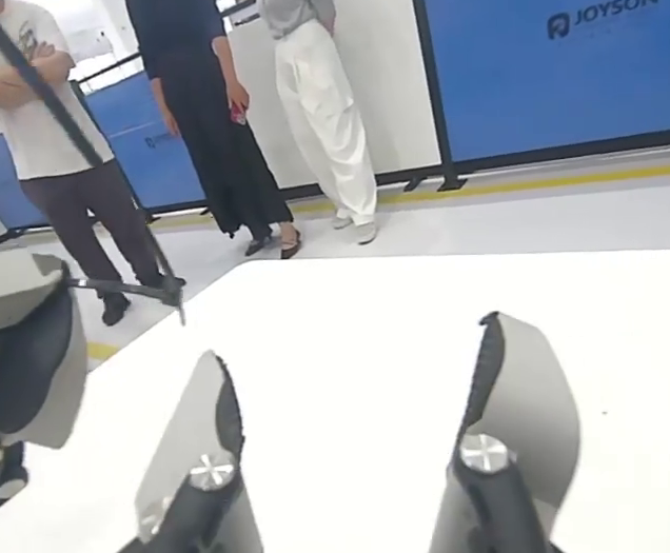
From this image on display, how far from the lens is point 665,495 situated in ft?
0.758

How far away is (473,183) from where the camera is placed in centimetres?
254.3

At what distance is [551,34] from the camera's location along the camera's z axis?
213.1cm

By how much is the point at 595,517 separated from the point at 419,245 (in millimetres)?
1915

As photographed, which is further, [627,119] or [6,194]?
[6,194]

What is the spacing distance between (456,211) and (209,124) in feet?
4.006

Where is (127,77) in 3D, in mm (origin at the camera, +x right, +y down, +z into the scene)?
(-1231, -1175, 3230)

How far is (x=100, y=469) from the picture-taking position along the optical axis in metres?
0.409

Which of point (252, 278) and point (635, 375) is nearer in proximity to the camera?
point (635, 375)

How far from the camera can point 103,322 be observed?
236.1 centimetres

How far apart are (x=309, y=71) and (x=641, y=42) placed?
1285mm

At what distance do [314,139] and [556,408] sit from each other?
7.090ft

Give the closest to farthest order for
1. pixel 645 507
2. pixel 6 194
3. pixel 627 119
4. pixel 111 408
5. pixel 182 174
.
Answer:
1. pixel 645 507
2. pixel 111 408
3. pixel 627 119
4. pixel 182 174
5. pixel 6 194

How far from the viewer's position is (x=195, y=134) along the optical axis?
2436mm

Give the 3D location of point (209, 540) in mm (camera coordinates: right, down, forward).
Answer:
(-20, 43, 72)

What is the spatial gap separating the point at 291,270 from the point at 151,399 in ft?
0.858

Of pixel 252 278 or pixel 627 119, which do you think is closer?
pixel 252 278

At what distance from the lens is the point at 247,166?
2.486 meters

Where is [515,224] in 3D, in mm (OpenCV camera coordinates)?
(768, -197, 2010)

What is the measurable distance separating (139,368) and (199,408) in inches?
19.92

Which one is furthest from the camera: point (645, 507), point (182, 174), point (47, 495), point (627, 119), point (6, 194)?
point (6, 194)

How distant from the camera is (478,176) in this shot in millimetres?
2609

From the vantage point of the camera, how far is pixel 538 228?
1920 millimetres
